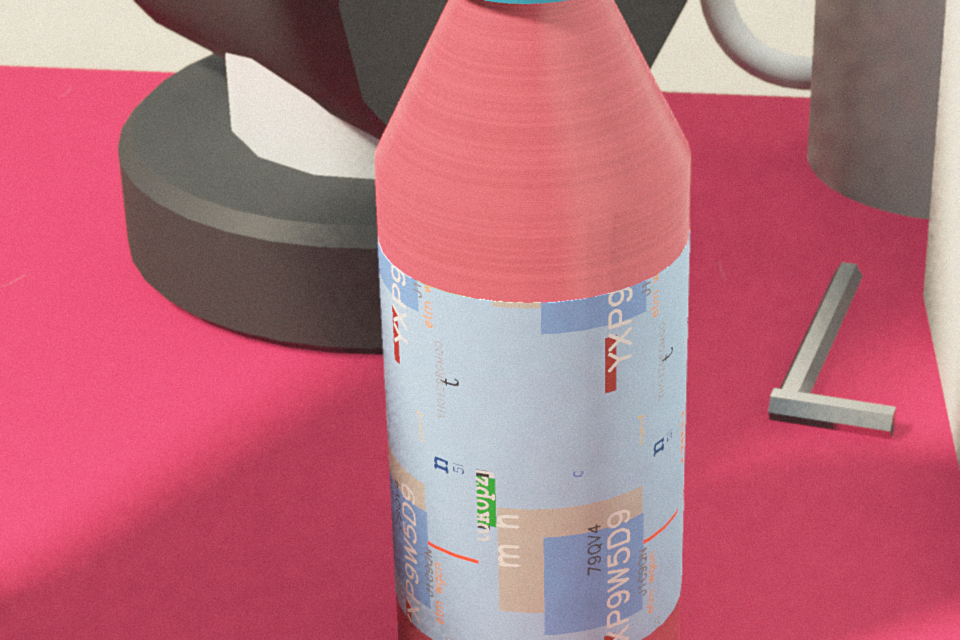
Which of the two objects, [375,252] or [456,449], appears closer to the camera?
[456,449]

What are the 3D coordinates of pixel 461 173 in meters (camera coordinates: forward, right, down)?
(0.379, -0.003, -0.024)

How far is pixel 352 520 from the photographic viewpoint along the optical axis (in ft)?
1.611

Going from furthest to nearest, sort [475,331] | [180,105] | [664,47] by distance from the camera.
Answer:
[664,47], [180,105], [475,331]

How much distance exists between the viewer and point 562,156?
0.377 meters

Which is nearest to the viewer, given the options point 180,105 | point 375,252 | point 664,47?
point 375,252

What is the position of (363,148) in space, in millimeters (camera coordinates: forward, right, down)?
(558, -29, -42)

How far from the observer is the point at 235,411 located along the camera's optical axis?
1.748 ft

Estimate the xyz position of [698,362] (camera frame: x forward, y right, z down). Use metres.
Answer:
(0.548, 0.053, 0.010)

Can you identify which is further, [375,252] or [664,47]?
[664,47]

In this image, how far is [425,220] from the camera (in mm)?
384

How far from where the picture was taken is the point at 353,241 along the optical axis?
538mm

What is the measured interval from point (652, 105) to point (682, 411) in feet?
0.201

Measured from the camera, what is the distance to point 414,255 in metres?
0.390

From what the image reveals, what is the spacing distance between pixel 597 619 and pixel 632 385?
0.048m

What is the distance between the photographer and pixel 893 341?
0.555 m

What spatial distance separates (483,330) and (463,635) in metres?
0.066

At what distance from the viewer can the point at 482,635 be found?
1.375 feet

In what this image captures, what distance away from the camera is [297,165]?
0.567m

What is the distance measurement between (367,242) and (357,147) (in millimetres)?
32

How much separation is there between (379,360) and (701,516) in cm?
10.1

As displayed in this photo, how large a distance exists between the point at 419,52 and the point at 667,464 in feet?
0.471

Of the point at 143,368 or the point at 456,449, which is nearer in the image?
the point at 456,449
